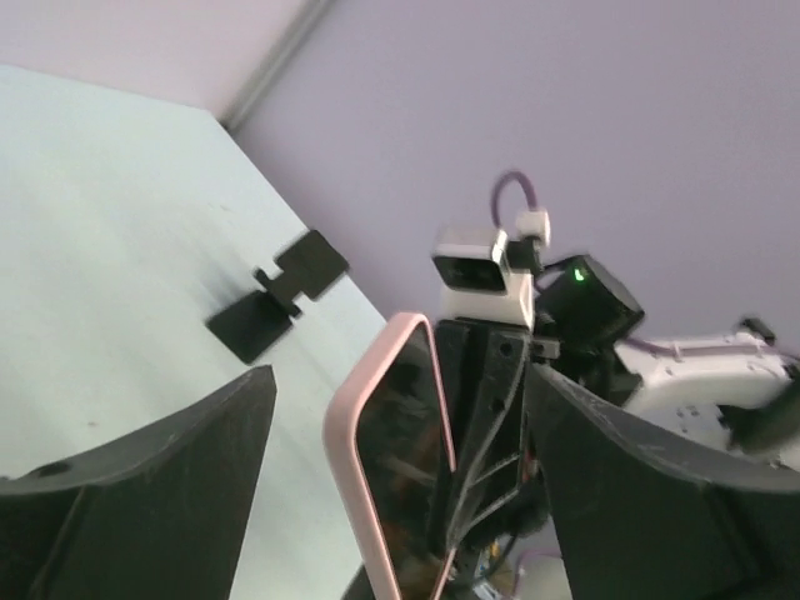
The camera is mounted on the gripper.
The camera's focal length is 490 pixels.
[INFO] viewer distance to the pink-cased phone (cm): 16.0
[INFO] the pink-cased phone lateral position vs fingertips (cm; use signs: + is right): -1.8
